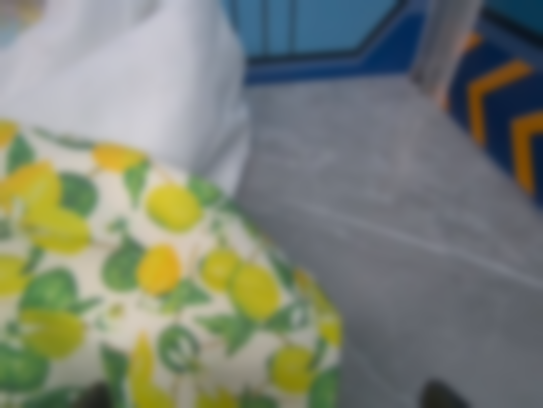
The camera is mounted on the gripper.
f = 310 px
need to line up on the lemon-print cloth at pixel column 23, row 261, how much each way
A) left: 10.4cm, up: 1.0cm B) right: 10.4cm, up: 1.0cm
A
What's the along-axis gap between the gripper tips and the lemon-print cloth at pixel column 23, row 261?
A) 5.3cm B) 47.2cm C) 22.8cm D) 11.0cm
A
